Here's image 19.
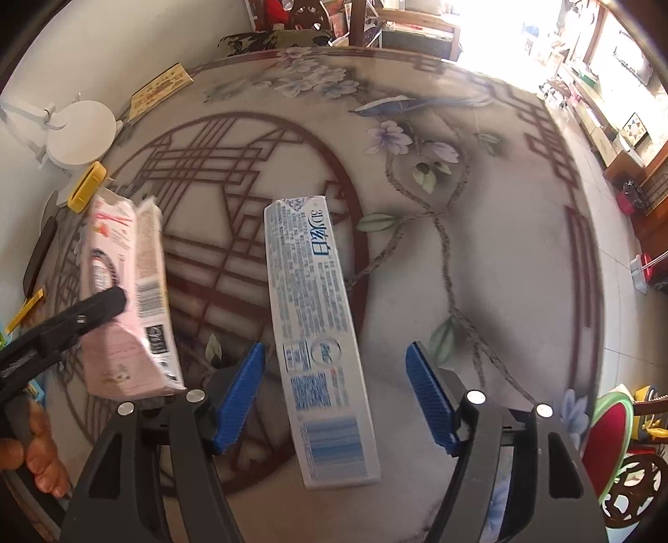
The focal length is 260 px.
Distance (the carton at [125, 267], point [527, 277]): 30.3 cm.
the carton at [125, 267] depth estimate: 13.9 cm.
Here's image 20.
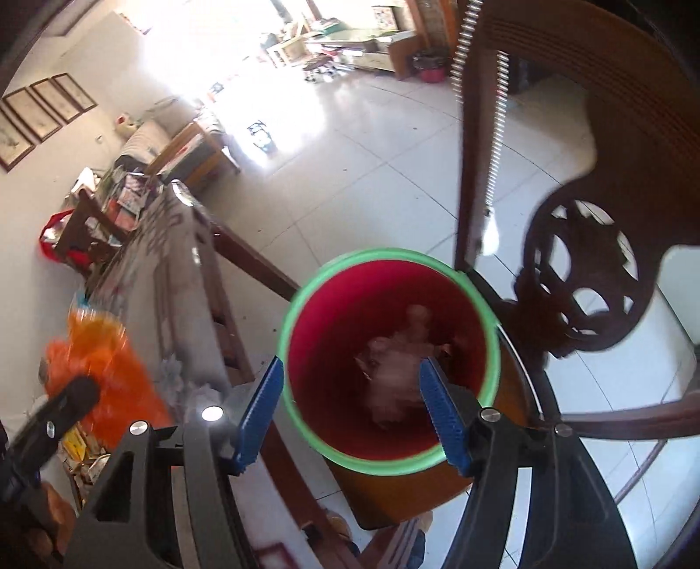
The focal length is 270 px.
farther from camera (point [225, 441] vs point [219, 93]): Point [219, 93].
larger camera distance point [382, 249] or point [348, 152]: Point [348, 152].
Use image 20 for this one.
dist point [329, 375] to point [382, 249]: 20.6 cm.
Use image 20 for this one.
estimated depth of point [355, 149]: 146.8 cm.
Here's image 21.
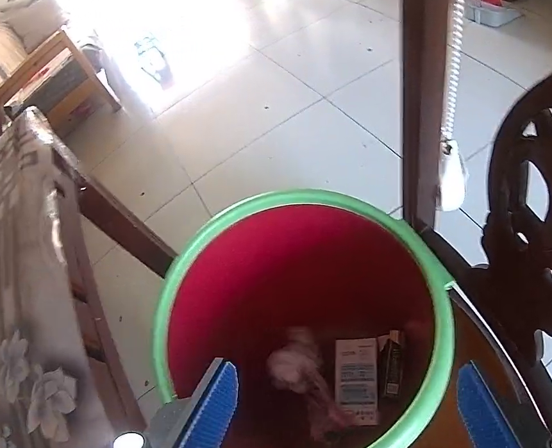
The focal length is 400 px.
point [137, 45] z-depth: 219.5 cm.
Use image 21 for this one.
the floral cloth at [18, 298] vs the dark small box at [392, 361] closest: The floral cloth.
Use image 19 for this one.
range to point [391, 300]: 16.5 cm.
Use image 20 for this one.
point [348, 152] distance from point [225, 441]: 168.2 cm.
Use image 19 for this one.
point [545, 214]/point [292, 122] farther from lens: Point [292, 122].
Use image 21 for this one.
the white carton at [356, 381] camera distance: 43.7 cm.
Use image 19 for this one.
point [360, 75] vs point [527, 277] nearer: Point [527, 277].
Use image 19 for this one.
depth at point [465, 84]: 24.9 cm.
